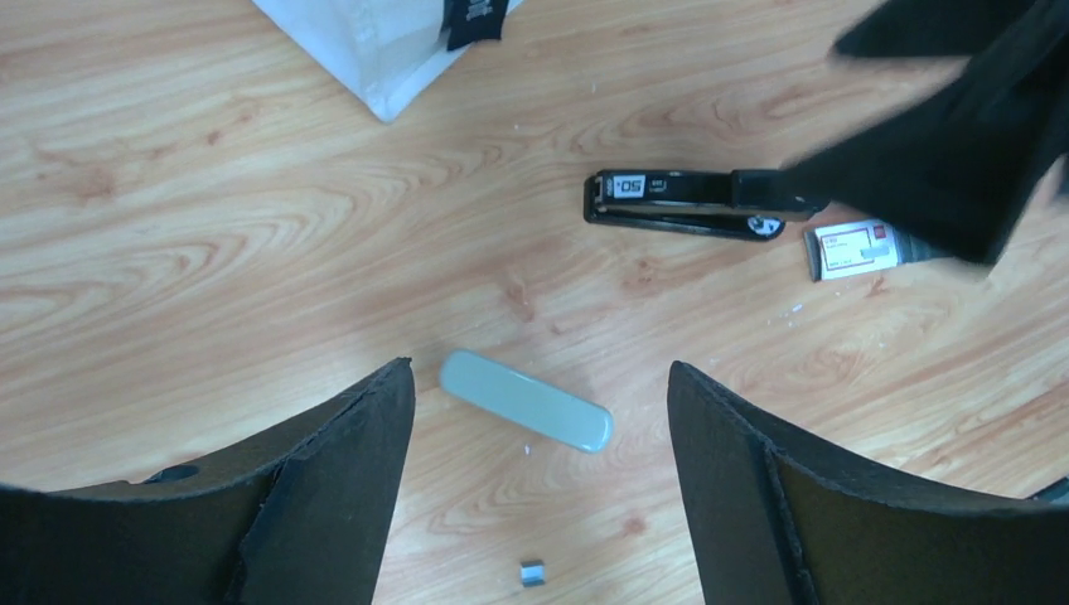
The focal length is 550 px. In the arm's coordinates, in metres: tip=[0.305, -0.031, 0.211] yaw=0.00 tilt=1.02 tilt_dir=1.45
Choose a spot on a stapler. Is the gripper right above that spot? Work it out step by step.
Stapler: at (721, 204)
Spot straight below the gripper: (486, 371)
Gap right in the image ≈ 0.142 m
Gap up in the image ≈ 0.103 m
Image right, in the arm's axes = (cos(yaw), sin(yaw)) = (cos(0.00), sin(0.00)) = (1.000, 0.000)
Image up, in the arm's axes = (-sin(yaw), cos(yaw)) = (0.000, 1.000)
Move = gap right × image right + gap up × image up = 0.142 × (1.000, 0.000) + 0.103 × (0.000, 1.000) = (0.142, 0.103) m
New position = tip + move = (0.305, -0.031) + (0.142, 0.103) = (0.447, 0.072) m
Distance to move = √(0.142² + 0.103²) = 0.175 m
Lined up (within 0.02 m)? 0.175 ≥ 0.02, so no
